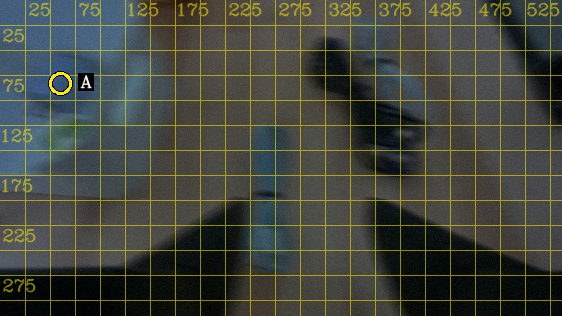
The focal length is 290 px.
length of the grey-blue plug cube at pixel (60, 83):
6.9 centimeters.
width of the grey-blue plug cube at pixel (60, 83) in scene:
4.9 centimeters.
